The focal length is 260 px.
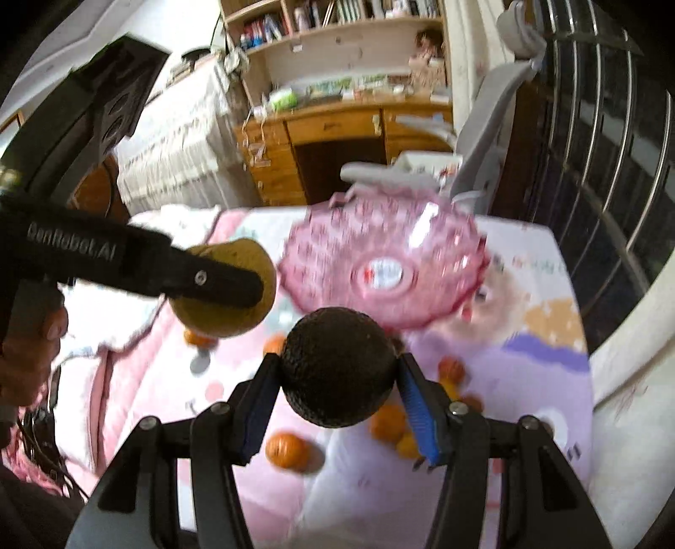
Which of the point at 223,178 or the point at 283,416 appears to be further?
the point at 223,178

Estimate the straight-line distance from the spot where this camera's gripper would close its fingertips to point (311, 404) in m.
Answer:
0.034

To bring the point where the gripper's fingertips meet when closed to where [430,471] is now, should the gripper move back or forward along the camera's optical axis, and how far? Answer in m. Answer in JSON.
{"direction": "forward", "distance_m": 0.077}

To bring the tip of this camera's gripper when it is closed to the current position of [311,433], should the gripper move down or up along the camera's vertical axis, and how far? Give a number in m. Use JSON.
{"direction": "down", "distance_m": 0.123}

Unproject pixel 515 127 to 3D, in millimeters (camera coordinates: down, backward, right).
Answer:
(-549, -581, 593)

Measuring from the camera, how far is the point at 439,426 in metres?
0.067

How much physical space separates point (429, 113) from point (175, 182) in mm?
1642

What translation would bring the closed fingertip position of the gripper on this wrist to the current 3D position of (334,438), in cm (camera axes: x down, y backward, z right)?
(12.5, -12.1, -0.6)

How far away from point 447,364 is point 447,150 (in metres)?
1.115

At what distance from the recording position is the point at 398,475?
0.211 m

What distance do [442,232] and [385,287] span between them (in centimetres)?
12.4

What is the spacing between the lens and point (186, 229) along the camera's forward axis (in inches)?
33.36

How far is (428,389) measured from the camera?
0.086 meters

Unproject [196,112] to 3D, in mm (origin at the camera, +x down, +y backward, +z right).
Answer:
(-1109, -1132, -881)

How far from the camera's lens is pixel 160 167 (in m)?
1.364

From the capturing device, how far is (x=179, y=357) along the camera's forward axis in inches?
14.08

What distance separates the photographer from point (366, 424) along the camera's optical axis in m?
0.255

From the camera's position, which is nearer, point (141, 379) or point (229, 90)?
point (141, 379)

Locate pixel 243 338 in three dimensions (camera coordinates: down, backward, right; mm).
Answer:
(71, -358, -140)

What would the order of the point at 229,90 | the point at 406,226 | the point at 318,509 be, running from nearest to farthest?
the point at 318,509
the point at 406,226
the point at 229,90

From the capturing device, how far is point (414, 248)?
39.3 centimetres

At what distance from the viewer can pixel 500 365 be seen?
0.847ft

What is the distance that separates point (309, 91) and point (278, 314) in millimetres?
1696

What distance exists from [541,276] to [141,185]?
2.448m

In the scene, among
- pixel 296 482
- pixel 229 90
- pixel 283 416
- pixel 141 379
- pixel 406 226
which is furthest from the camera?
pixel 229 90

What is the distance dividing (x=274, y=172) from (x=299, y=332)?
4.888 feet
